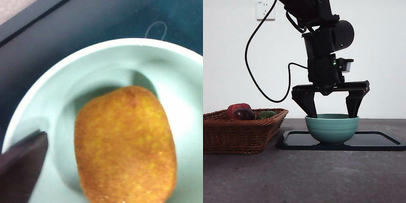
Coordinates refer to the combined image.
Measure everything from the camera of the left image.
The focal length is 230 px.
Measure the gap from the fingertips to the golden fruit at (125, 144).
0.8 cm
